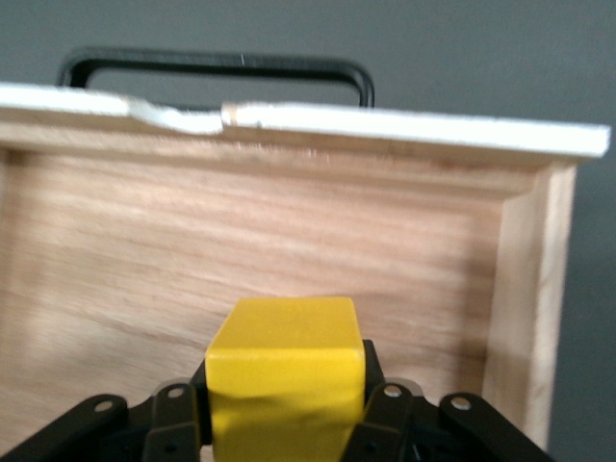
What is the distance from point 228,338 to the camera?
127mm

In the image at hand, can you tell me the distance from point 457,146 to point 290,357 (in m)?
0.097

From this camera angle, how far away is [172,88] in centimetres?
31.2

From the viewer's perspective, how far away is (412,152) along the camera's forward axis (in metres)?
0.155

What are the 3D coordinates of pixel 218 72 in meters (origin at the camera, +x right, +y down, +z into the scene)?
(-0.048, -0.084, 0.194)

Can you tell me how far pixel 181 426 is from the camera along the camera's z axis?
0.304 ft

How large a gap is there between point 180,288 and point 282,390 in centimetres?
12.1

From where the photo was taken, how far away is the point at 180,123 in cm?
16.7

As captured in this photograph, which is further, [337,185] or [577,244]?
[577,244]

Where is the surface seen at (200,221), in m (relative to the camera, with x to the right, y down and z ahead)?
(-0.064, -0.006, 0.218)

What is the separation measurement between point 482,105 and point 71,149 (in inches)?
10.91

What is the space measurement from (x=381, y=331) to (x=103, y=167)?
19.2 cm

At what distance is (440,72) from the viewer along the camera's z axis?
0.279 meters

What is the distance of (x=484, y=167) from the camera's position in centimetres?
15.9

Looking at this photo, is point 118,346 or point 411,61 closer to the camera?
point 118,346

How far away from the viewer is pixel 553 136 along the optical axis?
0.129 m

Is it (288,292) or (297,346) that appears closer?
(297,346)
